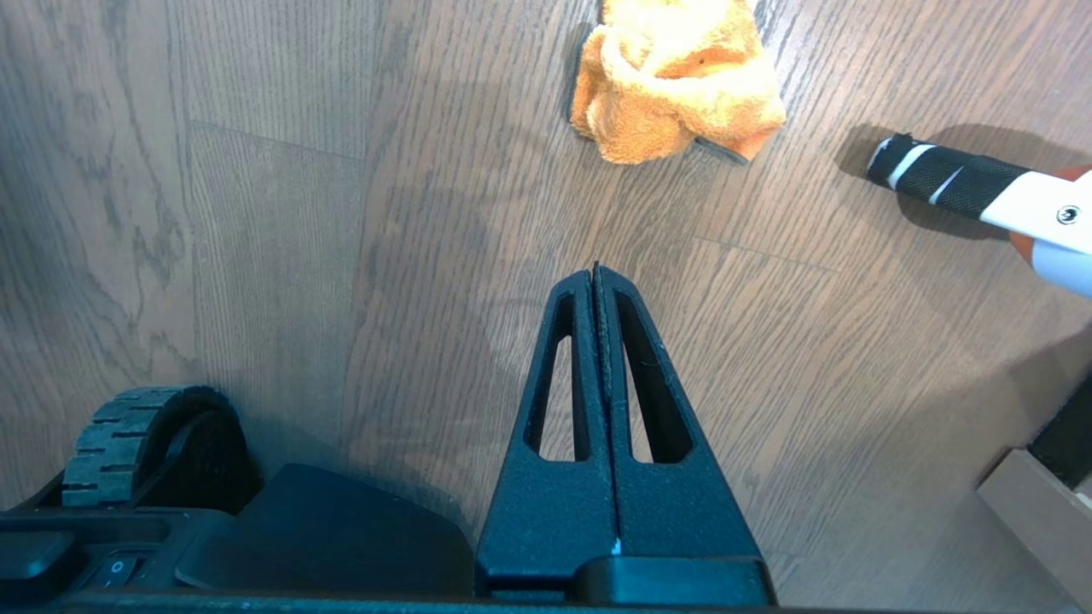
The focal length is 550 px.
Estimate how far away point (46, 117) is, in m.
0.405
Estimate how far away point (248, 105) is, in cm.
39.7
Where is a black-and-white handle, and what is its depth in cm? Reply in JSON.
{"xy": [963, 182], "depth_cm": 30.6}
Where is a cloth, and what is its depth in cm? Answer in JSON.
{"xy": [673, 76], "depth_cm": 31.9}
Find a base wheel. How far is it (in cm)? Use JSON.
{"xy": [145, 443], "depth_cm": 40.4}
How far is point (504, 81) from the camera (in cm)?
38.3
